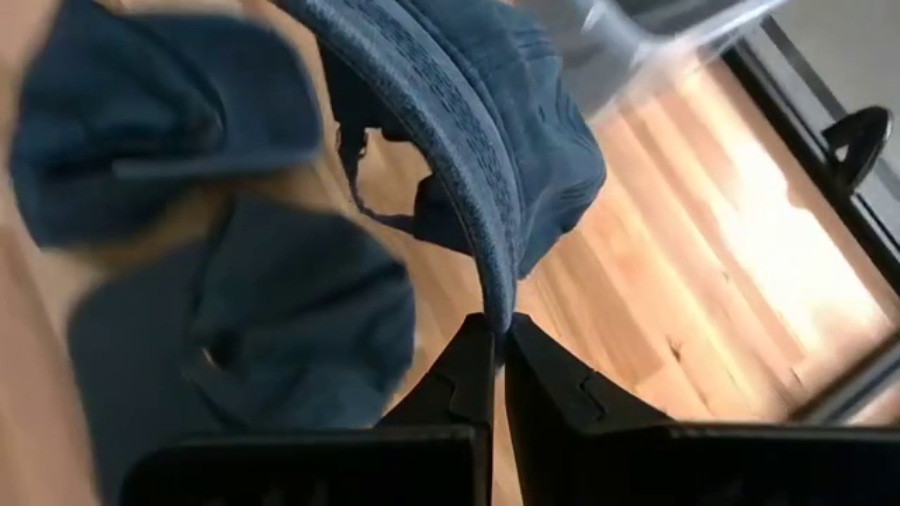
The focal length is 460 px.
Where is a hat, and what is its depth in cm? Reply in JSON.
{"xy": [248, 336], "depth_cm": 30.9}
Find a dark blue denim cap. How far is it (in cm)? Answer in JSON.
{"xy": [166, 100], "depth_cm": 34.2}
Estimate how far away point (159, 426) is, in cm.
29.6
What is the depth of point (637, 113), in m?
0.441
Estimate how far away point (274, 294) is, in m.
0.322
